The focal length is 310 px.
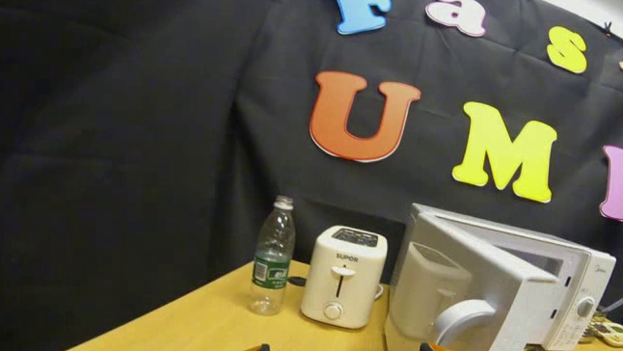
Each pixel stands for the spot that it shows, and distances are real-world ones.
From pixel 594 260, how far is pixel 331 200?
662 millimetres

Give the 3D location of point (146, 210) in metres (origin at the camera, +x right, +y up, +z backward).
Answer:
(-0.414, -0.084, -0.684)

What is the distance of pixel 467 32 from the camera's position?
869 millimetres

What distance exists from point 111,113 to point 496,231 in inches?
31.78

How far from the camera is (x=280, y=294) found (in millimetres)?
461

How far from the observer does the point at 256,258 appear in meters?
0.467

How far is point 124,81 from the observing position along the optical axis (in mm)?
590

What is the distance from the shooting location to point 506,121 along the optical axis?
804 mm

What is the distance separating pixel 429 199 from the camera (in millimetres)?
805

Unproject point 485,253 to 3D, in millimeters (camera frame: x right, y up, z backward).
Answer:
(128, -62, -193)

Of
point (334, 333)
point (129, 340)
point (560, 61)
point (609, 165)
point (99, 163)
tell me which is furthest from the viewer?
point (560, 61)

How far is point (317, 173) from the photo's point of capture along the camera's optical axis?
856 mm

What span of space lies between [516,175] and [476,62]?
0.444 m

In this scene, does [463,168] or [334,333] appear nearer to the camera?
[334,333]

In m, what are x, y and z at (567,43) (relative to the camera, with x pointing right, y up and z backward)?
(0.939, 0.642, -0.777)

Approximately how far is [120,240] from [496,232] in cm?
79.1

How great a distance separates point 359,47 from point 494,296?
0.941m

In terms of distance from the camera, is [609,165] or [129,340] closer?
[129,340]

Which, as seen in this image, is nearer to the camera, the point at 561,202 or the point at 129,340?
the point at 129,340

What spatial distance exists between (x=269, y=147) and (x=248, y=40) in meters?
0.391

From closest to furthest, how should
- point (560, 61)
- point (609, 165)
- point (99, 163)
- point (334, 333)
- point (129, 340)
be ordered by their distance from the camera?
1. point (129, 340)
2. point (334, 333)
3. point (99, 163)
4. point (609, 165)
5. point (560, 61)

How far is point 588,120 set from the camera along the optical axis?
72.7 centimetres

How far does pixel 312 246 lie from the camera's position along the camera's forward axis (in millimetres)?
828
